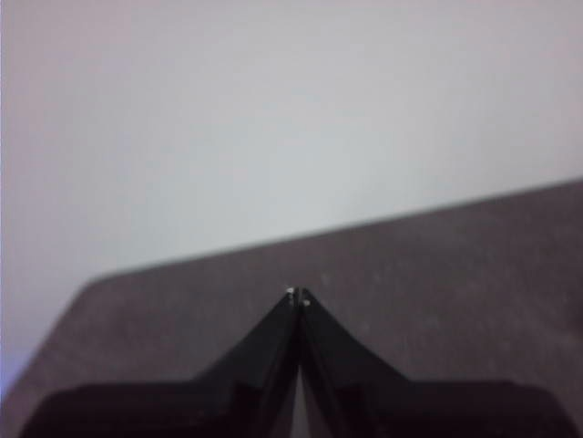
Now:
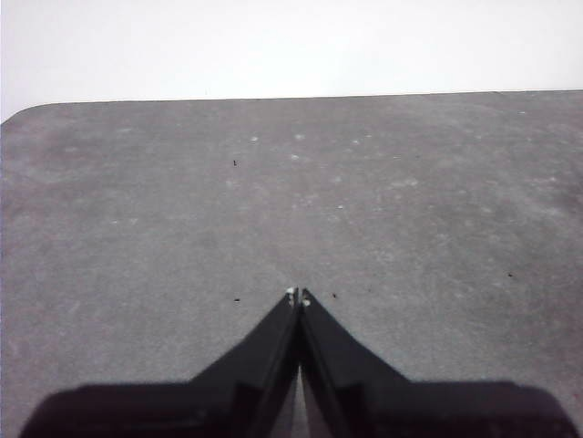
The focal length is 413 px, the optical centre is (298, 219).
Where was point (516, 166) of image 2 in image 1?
[527, 287]
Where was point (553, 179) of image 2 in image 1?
[566, 299]
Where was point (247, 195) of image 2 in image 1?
hidden
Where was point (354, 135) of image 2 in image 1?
[374, 269]
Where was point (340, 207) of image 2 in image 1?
hidden
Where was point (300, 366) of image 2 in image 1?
on the gripper
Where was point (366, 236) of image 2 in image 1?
hidden
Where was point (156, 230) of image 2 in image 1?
hidden
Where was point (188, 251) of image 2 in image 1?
hidden
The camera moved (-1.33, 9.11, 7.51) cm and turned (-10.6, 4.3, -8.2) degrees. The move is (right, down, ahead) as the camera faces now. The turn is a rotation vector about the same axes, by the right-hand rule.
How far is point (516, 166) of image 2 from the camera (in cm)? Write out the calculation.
In image 1: (527, 287)
Lens distortion: small
Without the rotation = (527, 287) rotated by (10.6, -4.3, 8.2) degrees = (478, 237)
Shift in y = 237 − 166 = 71 px
Pixels from centre = 237 − 219 = 18 px
Depth = (focal length × move down − pixels from centre × move ahead) ÷ shift = (413 × 9.11 − 18 × 7.51) ÷ 71 = (3762.43 − 135.18) ÷ 71 = 3627.25 ÷ 71 = 51.1 cm
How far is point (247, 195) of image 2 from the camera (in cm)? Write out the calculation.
In image 1: hidden, so can't triangulate
Estimated depth ≈ 44.4 cm
